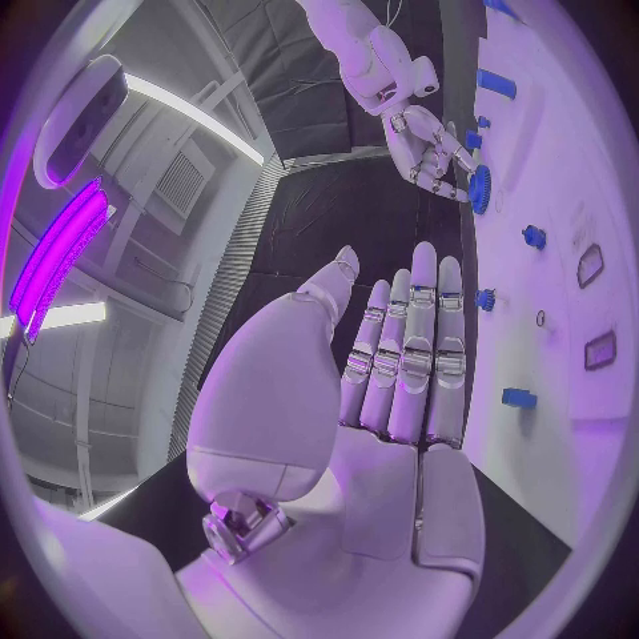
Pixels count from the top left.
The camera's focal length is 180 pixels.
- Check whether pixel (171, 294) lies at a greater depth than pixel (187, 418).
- Yep
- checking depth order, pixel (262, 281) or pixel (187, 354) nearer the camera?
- Pixel (262, 281)
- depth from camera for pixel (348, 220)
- 90.6cm
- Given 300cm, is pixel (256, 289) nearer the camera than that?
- Yep
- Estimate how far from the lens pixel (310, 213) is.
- 104.2cm
